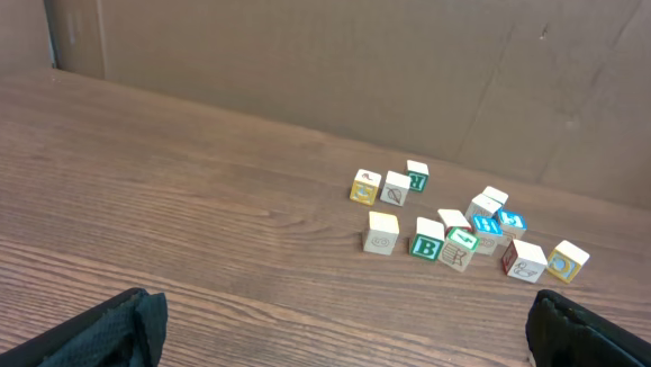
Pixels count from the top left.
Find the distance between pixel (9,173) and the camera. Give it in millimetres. 378 mm
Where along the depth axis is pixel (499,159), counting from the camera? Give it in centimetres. 61.4 cm
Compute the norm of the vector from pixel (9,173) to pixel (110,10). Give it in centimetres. 38.8 cm
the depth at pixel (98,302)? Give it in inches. 10.8 in
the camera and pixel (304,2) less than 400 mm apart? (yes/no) no
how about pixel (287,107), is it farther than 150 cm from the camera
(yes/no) no
